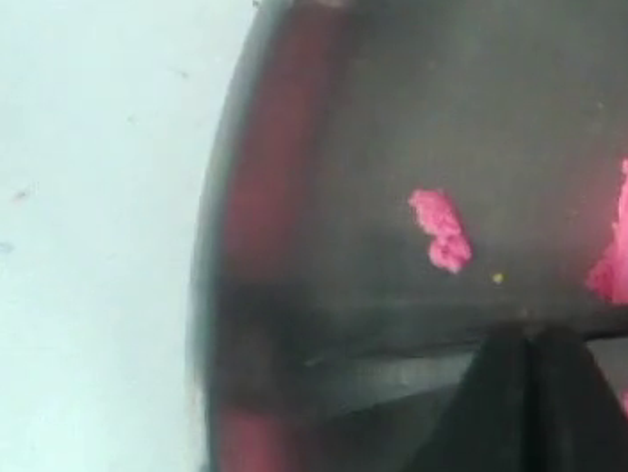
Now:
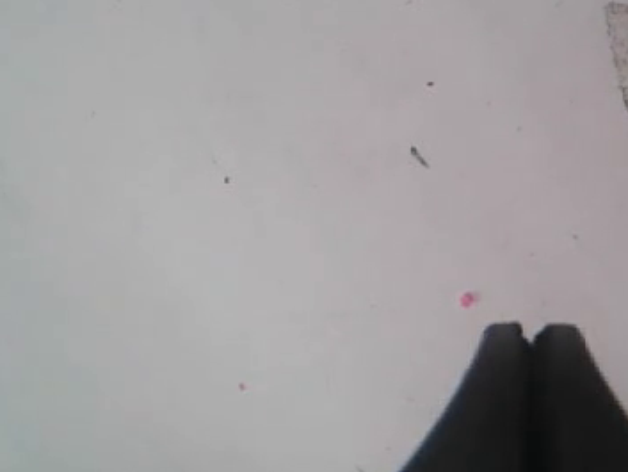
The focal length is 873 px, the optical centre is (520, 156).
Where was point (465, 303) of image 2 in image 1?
out of view
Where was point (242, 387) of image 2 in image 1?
out of view
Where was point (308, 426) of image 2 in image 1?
out of view
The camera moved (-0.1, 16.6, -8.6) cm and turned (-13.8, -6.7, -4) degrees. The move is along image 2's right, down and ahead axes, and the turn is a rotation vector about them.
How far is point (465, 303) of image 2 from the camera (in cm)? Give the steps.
In image 1: out of view, so can't triangulate
Depth by eye ≈ 26.2 cm
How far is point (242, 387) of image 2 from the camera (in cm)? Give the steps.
In image 1: out of view, so can't triangulate
Depth by eye ≈ 26.3 cm
